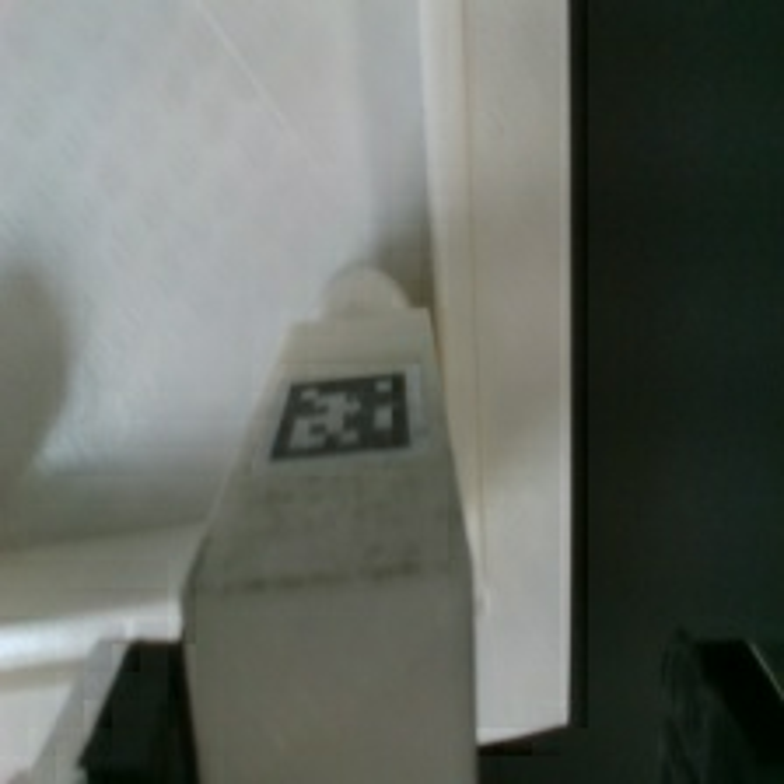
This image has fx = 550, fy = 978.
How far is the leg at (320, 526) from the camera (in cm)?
5.8
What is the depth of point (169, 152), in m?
0.13
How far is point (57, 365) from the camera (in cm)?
14.1
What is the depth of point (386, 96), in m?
0.13
